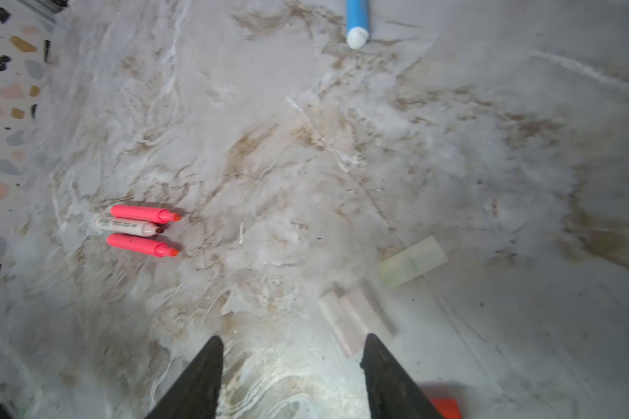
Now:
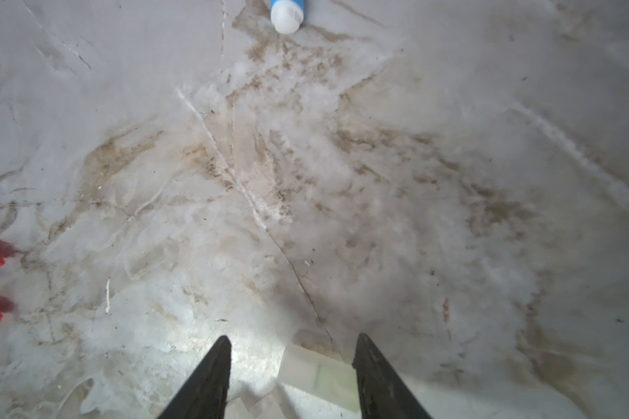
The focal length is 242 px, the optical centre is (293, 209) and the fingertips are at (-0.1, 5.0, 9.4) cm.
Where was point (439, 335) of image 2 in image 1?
[491, 228]
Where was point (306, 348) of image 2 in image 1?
[381, 250]
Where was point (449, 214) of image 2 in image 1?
[488, 137]
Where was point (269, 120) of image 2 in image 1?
[347, 103]
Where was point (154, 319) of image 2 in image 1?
[271, 244]
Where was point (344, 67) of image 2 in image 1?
[398, 58]
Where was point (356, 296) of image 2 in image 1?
[418, 208]
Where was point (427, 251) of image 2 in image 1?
[474, 166]
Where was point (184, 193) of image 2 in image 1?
[291, 158]
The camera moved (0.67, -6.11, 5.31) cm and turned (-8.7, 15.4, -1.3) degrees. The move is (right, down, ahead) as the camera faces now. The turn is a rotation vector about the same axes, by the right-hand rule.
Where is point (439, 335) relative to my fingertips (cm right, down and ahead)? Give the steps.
Same point in image 1: (491, 228)
Lens distortion: small
Without the rotation = (491, 228) rotated by (8.7, -15.4, 1.3) degrees = (400, 194)
Disparity in y = 194 - 335 = -141 px
Pixels from centre = 194 - 209 = -15 px
Depth = (focal length * move down - pixels from centre * move ahead) / disparity = (242 * (-6.11) - (-15) * 5.31) / (-141) = (-1478.62 - (-79.65)) / (-141) = -1398.97 / (-141) = 9.9 cm
Right of the camera: about 6.0 cm
Down from the camera: about 4.8 cm
Offset = (right, down, depth) - fingertips = (6.0, 4.8, 9.9) - (-0.1, 5.0, 9.4) = (6.1, -0.2, 0.5) cm
Between the fingers? no
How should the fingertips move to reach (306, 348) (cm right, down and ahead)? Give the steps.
Same point in image 1: (381, 250)
Lens distortion: small
Without the rotation = (381, 250) rotated by (8.7, -15.4, 1.3) degrees = (311, 213)
Disparity in y = 213 - 348 = -135 px
Pixels from centre = 213 - 209 = 4 px
Depth = (focal length * move down - pixels from centre * move ahead) / disparity = (242 * (-6.11) - 4 * 5.31) / (-135) = (-1478.62 - 21.24) / (-135) = -1499.86 / (-135) = 11.1 cm
Right of the camera: about 0.6 cm
Down from the camera: about 5.9 cm
Offset = (right, down, depth) - fingertips = (0.6, 5.9, 11.1) - (-0.1, 5.0, 9.4) = (0.7, 0.9, 1.7) cm
Between the fingers? maybe
